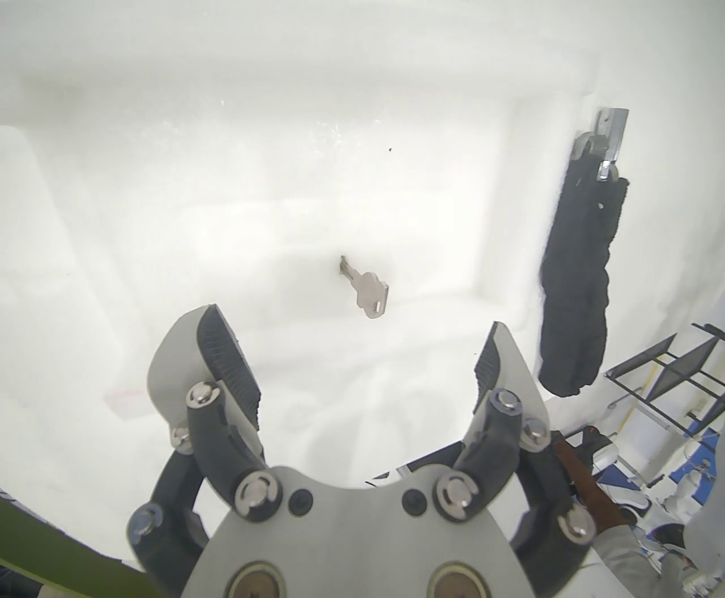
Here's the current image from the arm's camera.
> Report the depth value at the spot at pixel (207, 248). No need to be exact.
0.13 meters
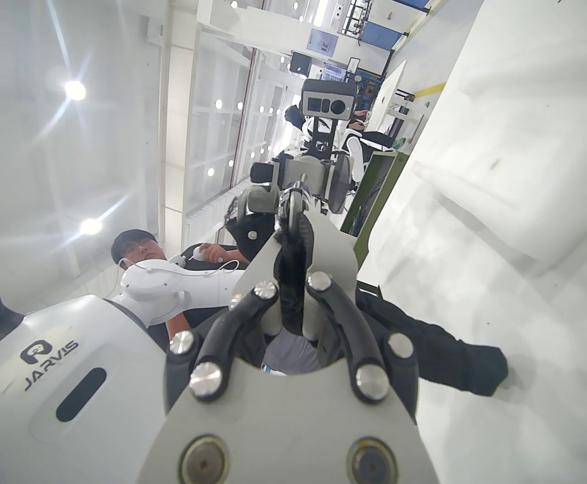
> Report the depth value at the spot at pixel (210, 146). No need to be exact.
4.85 meters
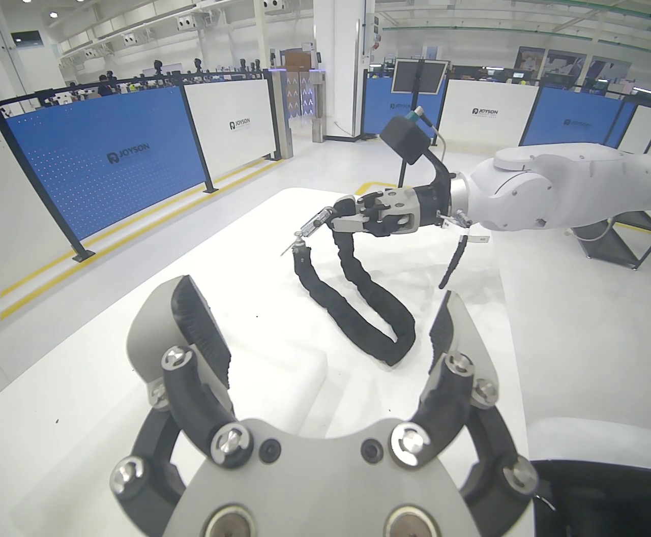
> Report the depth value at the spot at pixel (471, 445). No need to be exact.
0.22 meters
